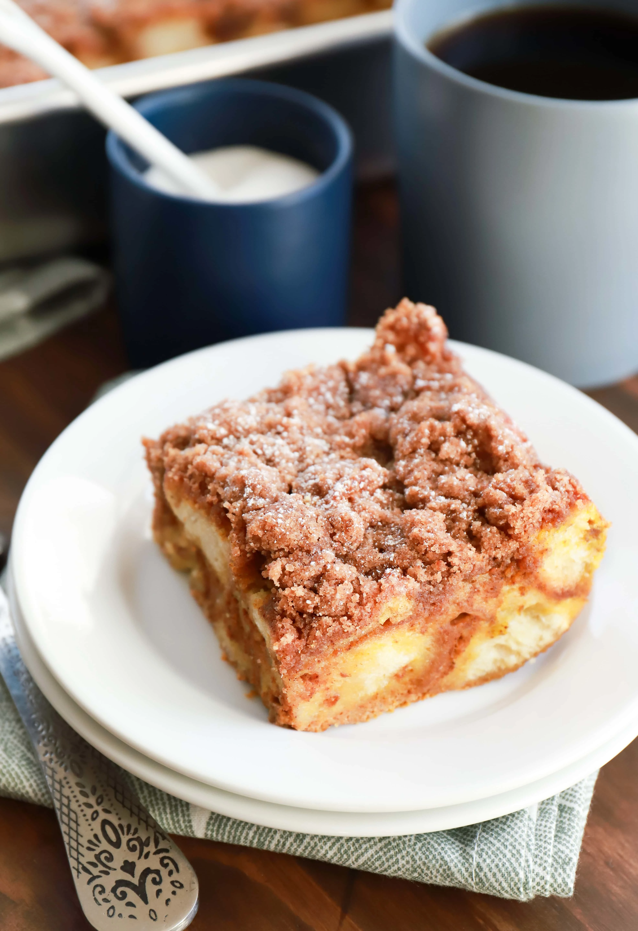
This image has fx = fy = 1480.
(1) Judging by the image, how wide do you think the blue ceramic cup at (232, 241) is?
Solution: 7.8 cm
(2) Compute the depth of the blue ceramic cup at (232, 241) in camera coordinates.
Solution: 40.1 cm
